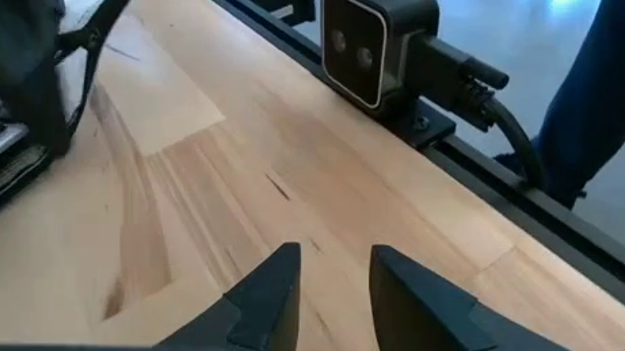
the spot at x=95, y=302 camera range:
15.2 cm.
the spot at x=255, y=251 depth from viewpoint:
16.1 cm.
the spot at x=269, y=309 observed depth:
6.9 cm.
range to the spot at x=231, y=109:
22.9 cm.
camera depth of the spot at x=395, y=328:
8.4 cm.
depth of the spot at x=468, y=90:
16.3 cm.
